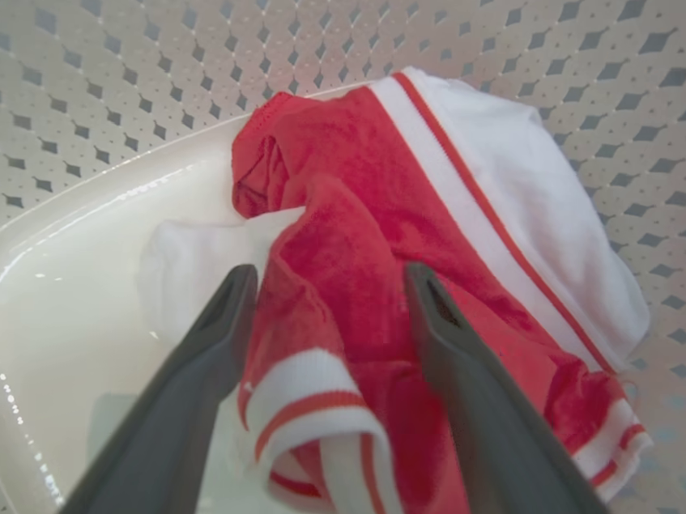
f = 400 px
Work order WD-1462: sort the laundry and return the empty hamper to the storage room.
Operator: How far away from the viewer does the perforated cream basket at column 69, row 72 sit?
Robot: 11.9cm
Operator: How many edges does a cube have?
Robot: 12 edges
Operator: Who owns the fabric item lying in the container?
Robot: The photo can't tell us who owns it.
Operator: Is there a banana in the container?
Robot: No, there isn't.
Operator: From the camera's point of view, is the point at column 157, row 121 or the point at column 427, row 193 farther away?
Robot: the point at column 157, row 121
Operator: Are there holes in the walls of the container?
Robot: Yes, its walls are full of small holes.
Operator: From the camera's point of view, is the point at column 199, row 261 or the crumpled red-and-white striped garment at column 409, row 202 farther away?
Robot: the point at column 199, row 261
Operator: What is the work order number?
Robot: WD-1462
